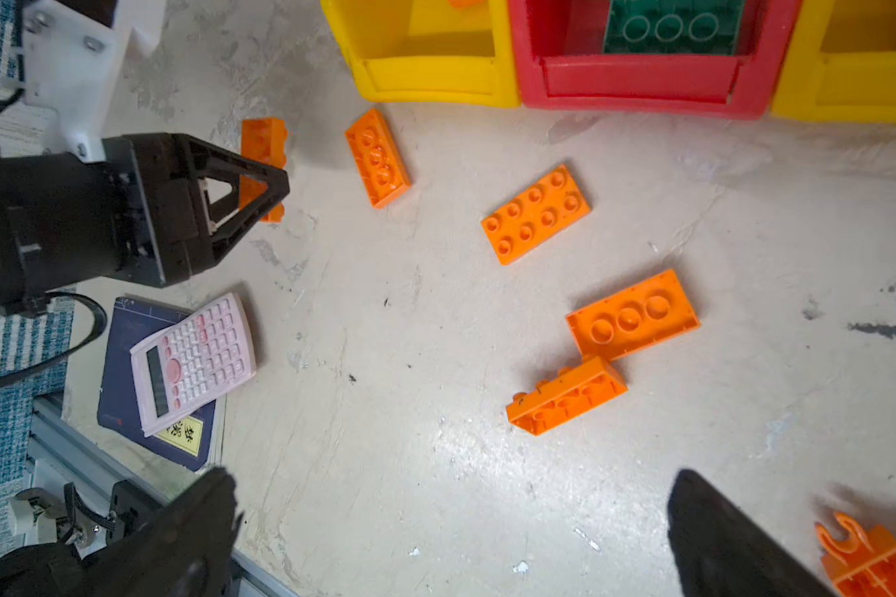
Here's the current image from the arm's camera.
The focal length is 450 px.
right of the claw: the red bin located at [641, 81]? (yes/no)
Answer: Yes
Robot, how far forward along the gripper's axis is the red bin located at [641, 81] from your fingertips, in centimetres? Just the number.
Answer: 17.2
